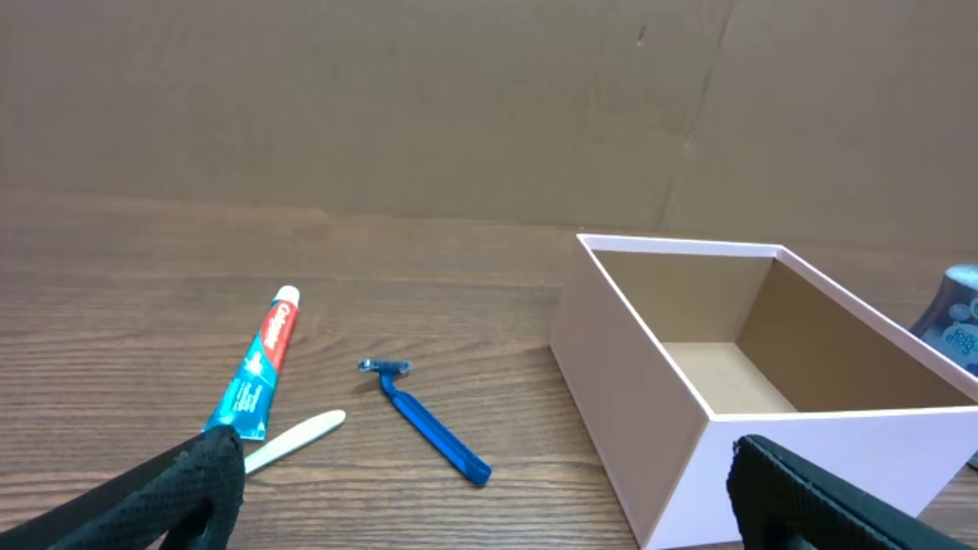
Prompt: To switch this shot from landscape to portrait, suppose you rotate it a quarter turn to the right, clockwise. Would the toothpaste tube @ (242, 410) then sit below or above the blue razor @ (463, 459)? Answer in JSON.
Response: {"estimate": "above"}

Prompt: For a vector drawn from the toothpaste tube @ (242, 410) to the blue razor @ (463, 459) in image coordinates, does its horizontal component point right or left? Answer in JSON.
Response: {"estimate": "right"}

